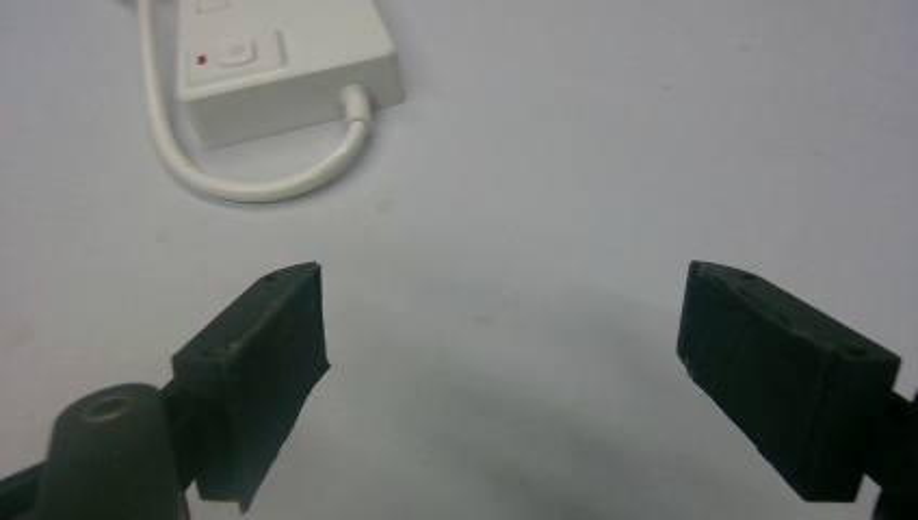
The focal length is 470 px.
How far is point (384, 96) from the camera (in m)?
0.200
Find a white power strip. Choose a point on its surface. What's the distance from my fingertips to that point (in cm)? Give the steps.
Where the fingertips would meet: pixel (495, 287), depth ≈ 11.2 cm
White power strip: pixel (271, 53), depth ≈ 18.6 cm
Ahead = object depth - fingertip depth = 18.6 - 11.2 = 7.4 cm
Right of the fingertips ≈ -8.3 cm
Down from the fingertips ≈ -8.8 cm
Straight-line distance = sqrt(ahead^2 + right^2 + down^2) = sqrt(7.4^2 + (-8.3)^2 + (-8.8)^2) = 14.2 cm
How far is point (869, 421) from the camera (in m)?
0.064
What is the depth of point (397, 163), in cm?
18.4
